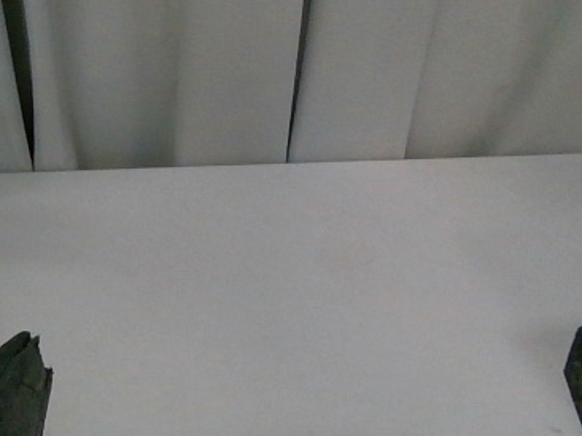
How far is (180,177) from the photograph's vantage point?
53.0 cm

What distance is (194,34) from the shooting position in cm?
46.9

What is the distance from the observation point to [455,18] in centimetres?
50.5

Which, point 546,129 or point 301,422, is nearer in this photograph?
point 301,422

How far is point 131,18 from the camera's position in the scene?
46.3 cm

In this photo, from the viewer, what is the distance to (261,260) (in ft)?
1.46

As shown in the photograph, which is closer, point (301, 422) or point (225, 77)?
point (301, 422)

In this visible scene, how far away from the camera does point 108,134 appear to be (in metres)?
0.52

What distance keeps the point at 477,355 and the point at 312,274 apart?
4.60 inches

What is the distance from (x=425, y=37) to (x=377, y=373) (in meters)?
0.27

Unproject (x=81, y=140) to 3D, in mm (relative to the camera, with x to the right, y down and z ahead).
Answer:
(-174, -64, 517)

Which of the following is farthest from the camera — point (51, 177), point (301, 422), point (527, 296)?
point (51, 177)

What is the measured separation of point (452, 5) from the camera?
49.8 centimetres

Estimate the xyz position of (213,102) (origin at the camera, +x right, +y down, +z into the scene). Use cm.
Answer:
(-6.2, -9.2, 50.6)

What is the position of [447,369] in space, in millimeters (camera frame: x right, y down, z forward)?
(89, 87, 369)

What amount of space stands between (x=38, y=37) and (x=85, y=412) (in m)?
0.27

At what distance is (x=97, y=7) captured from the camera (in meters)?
0.45

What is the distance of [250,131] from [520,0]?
0.763 feet

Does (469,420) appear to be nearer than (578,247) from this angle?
Yes

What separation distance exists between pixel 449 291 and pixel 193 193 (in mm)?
211

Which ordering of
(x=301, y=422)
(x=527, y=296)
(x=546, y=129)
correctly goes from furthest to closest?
(x=546, y=129) → (x=527, y=296) → (x=301, y=422)

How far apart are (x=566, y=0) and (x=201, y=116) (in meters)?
0.30

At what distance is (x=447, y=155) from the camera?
1.955ft
